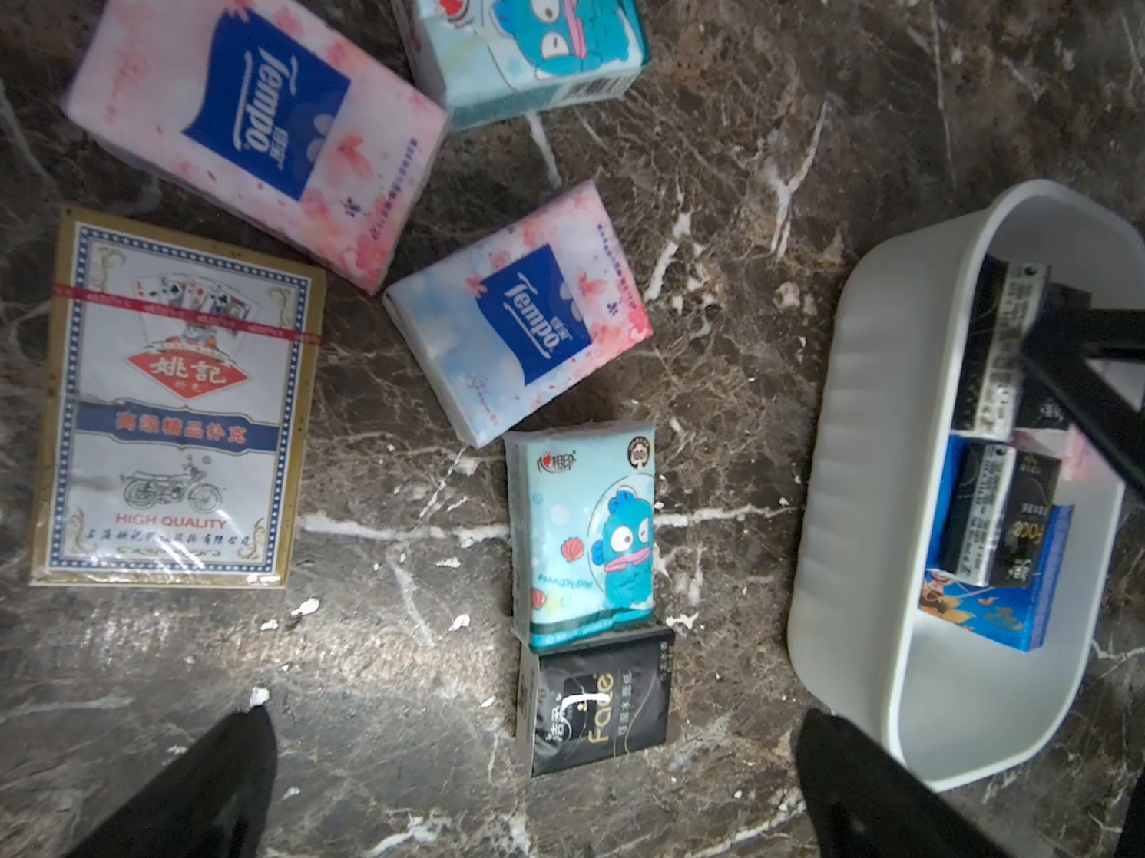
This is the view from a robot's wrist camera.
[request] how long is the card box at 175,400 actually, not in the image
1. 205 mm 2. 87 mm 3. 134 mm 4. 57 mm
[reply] 2
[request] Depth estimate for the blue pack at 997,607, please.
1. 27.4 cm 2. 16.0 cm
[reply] 1
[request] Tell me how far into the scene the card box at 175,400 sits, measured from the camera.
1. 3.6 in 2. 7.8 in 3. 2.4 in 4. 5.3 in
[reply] 4
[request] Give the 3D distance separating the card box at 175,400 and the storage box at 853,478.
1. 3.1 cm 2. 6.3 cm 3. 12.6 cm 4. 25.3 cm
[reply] 4
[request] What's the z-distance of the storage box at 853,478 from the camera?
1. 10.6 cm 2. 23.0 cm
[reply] 2
